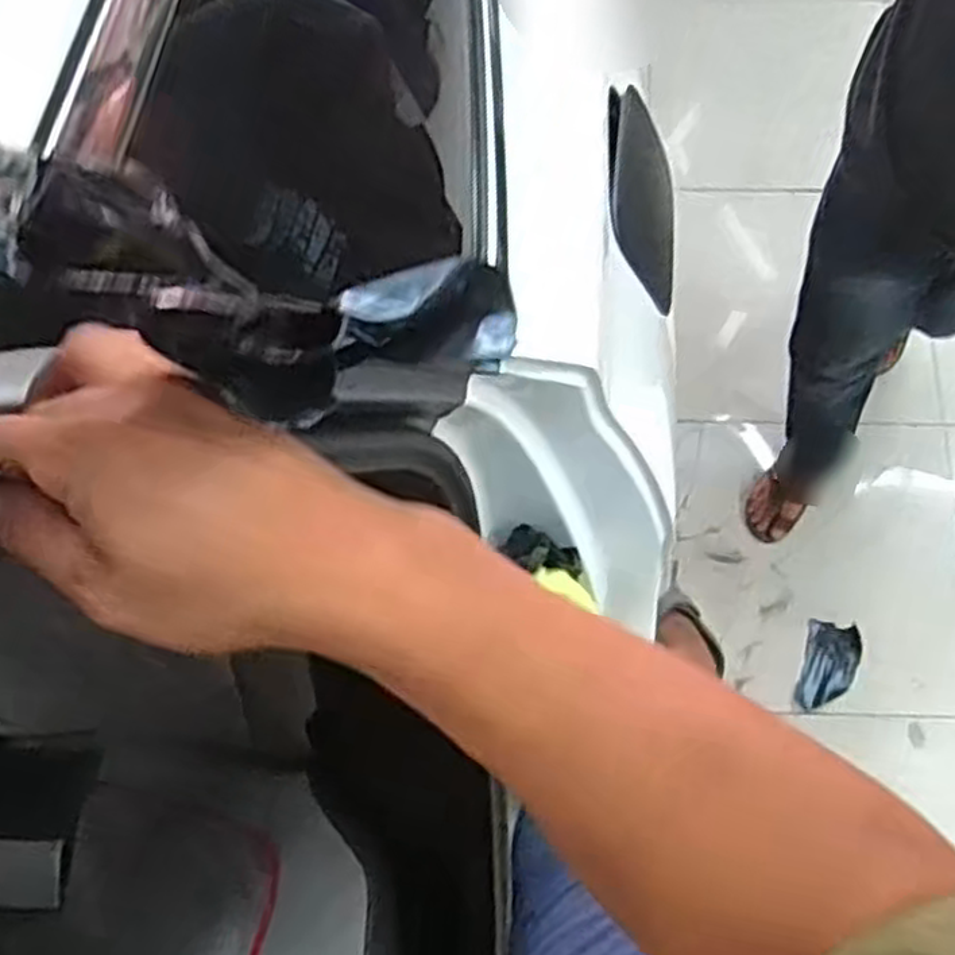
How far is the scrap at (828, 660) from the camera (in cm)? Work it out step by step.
Opposite edges: (830, 621), (810, 712)
Physical size ~ 17.7 cm
Size in the image = sqrt((830 - 810)**2 + (712 - 621)**2) = 93 px
Focal length ~ 960 px
Distance = focal length * physical size / size in the image = 960 * 17.7 / 93 = 182.7 cm
